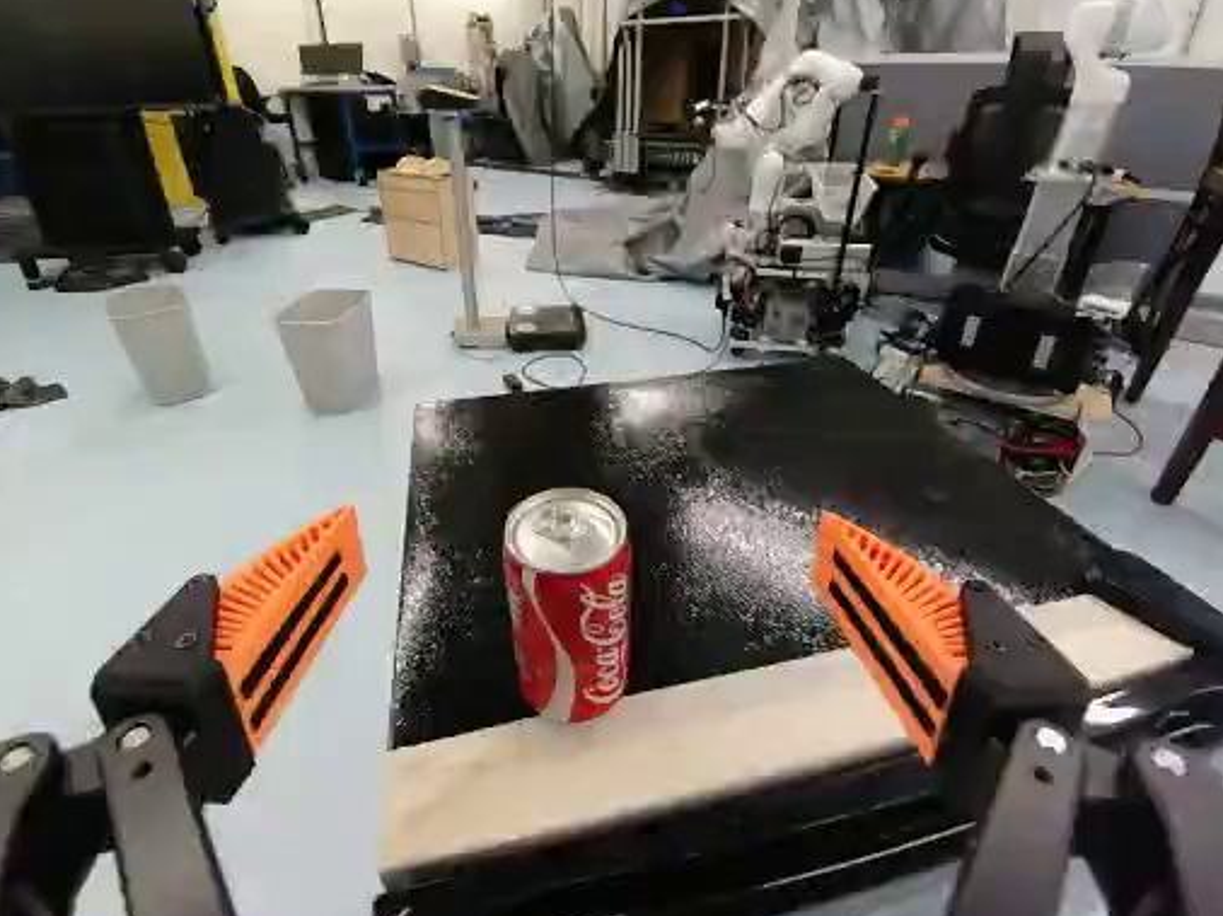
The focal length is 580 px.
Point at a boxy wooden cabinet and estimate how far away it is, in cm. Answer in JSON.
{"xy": [416, 221], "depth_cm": 355.1}
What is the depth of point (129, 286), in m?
3.40
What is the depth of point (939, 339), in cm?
156.4
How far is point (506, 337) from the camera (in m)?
2.63
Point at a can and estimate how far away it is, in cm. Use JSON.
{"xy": [571, 607], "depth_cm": 24.9}
